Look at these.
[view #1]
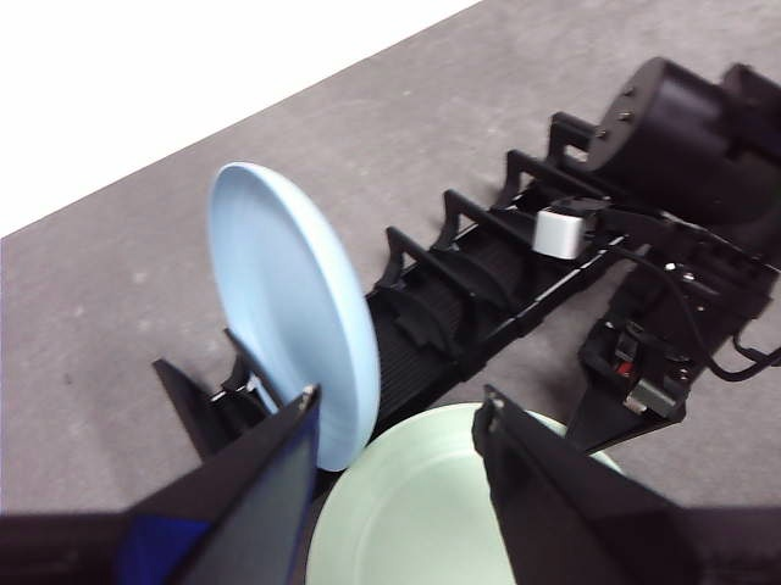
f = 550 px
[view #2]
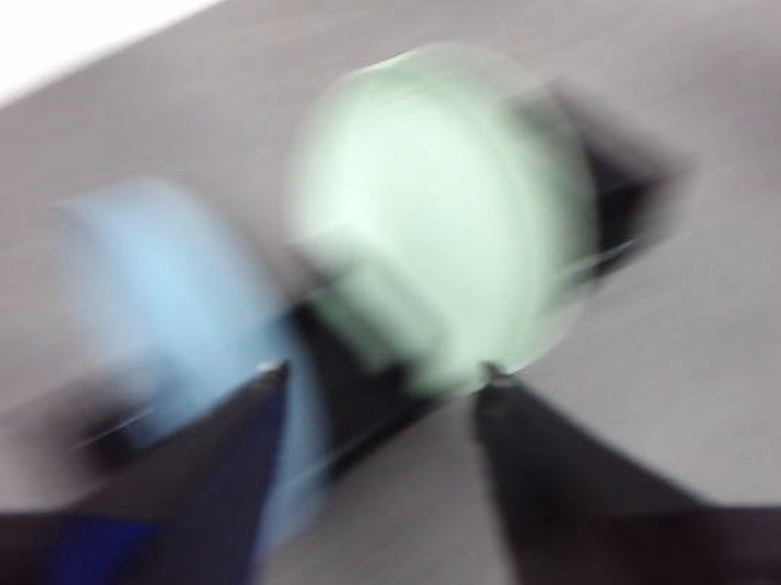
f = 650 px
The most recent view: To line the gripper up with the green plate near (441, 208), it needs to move 36 mm right.
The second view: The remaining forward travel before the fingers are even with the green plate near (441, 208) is 277 mm.
